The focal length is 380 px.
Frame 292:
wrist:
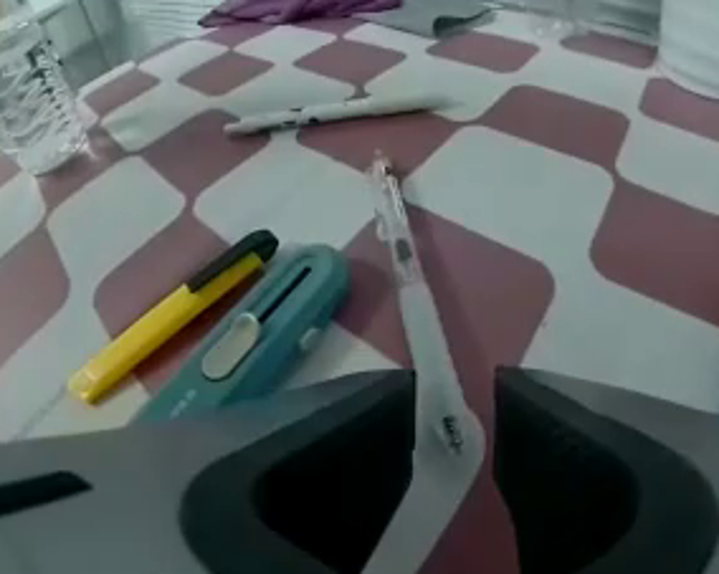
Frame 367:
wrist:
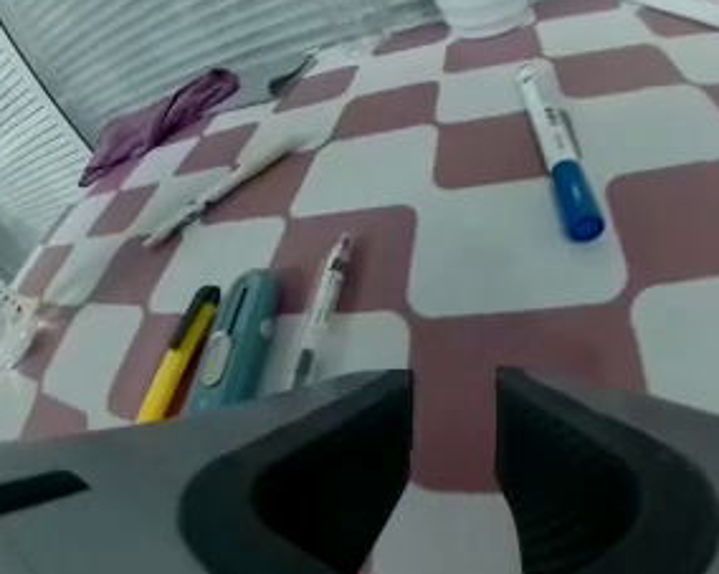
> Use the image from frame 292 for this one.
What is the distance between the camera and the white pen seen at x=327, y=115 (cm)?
Close to 22 centimeters.
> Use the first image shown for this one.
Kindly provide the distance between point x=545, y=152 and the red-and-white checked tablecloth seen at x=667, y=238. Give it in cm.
That's roughly 8 centimeters.
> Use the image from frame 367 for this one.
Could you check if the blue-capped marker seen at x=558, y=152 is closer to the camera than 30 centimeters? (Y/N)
Y
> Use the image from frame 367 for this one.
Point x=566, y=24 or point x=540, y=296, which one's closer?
Point x=540, y=296 is closer to the camera.
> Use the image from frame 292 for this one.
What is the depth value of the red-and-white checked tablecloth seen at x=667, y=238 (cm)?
Looks like 13 centimeters.
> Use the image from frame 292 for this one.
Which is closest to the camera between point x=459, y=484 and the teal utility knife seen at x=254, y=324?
Point x=459, y=484 is nearer.
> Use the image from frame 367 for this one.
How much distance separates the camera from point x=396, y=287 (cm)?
I'd estimate 18 centimeters.
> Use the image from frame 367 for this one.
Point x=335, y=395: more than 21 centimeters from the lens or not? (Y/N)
N
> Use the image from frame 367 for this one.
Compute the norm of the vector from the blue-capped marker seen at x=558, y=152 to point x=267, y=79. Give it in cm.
Roughly 36 centimeters in a straight line.
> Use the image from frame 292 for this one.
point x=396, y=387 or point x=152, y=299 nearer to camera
Point x=396, y=387 is closer to the camera.
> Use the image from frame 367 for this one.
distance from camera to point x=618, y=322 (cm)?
Estimated at 12 centimeters.
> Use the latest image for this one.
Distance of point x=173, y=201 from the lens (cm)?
Point x=173, y=201 sits about 32 centimeters away.
